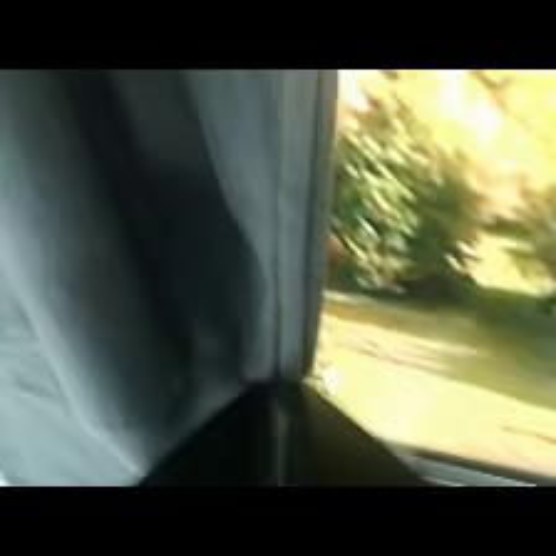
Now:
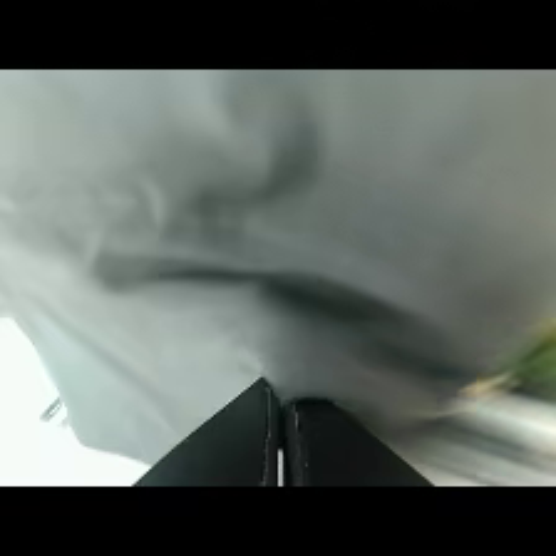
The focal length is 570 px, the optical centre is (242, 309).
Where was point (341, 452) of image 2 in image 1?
on the gripper
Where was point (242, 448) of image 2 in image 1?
on the gripper
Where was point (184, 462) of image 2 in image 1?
on the gripper
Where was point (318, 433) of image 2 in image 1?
on the gripper
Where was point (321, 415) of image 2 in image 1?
on the gripper
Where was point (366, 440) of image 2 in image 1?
on the gripper
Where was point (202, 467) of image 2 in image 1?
on the gripper
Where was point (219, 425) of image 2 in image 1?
on the gripper
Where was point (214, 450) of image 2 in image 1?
on the gripper
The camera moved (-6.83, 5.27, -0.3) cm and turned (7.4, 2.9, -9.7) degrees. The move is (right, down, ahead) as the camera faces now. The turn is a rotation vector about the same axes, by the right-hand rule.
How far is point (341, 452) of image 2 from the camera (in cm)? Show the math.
In image 1: it moves with the camera, so can't triangulate
Depth by eye ≈ 11.5 cm
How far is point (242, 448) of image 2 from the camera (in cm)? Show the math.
In image 1: it moves with the camera, so can't triangulate
Depth by eye ≈ 11.6 cm
